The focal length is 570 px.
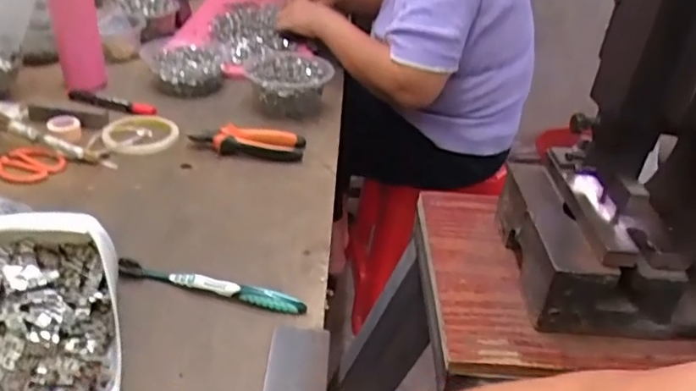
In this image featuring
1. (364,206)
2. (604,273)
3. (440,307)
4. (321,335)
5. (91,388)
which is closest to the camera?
(91,388)

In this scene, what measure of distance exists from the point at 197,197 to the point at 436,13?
21.81 inches

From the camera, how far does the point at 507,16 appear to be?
108.4cm

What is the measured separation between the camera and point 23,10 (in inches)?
31.52

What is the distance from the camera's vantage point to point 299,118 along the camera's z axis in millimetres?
875

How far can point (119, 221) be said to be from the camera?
64.3 cm

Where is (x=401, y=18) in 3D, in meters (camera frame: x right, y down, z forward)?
(0.094, -0.309, 0.997)

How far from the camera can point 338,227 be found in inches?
54.65

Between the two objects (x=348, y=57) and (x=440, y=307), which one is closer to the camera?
(x=440, y=307)

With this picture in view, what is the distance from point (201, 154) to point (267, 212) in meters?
0.151

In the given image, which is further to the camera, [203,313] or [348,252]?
[348,252]

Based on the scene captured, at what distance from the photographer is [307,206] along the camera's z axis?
2.248 feet

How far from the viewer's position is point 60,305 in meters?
0.444

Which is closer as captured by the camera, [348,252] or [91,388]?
[91,388]

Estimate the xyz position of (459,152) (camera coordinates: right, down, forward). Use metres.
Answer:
(0.232, -0.089, 1.194)

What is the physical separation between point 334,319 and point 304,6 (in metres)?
0.760

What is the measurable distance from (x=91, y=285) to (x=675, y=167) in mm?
600

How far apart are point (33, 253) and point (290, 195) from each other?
300 millimetres

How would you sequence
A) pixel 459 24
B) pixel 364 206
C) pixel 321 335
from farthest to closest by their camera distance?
pixel 364 206 → pixel 459 24 → pixel 321 335

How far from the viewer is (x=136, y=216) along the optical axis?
646mm

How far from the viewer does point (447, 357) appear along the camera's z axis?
545 mm

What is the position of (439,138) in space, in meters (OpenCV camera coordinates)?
(0.185, -0.116, 1.165)

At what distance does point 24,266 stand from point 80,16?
1.715 feet
